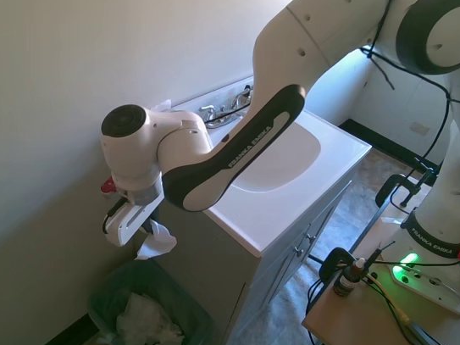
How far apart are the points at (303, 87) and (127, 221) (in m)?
0.386
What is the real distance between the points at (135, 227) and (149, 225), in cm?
7.2
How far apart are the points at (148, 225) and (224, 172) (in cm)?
30.3
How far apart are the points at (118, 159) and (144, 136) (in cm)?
5.9
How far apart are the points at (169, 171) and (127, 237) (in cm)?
21.2
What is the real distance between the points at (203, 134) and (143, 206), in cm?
20.5
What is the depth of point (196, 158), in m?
0.501
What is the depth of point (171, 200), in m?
0.514
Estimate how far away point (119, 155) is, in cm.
51.7
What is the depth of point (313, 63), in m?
0.455
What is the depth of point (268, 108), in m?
0.452
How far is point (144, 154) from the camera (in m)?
0.527
